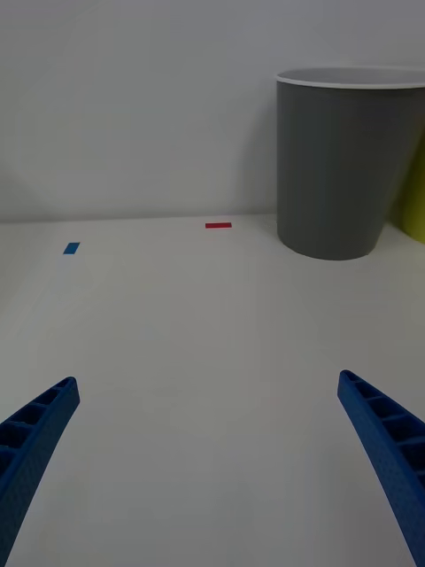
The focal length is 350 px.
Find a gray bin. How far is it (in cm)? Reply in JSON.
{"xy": [345, 168], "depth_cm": 42.0}
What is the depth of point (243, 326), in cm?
40.1
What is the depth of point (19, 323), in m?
0.416
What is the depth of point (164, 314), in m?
0.422
